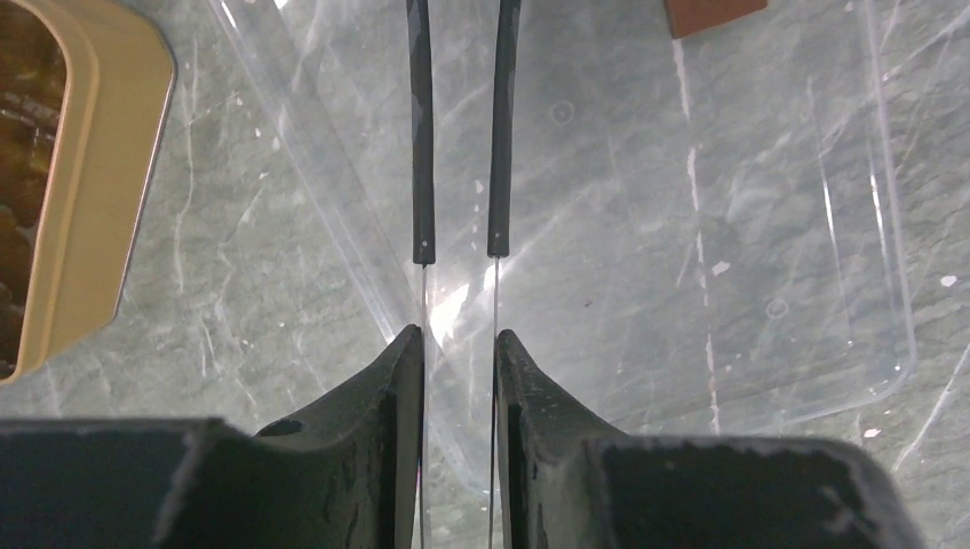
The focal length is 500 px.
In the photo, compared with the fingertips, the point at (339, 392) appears lower.
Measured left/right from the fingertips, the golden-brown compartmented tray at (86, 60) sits 14.3cm to the left.
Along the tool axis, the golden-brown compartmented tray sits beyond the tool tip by 9.6cm.
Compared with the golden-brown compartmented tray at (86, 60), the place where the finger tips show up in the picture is lower.
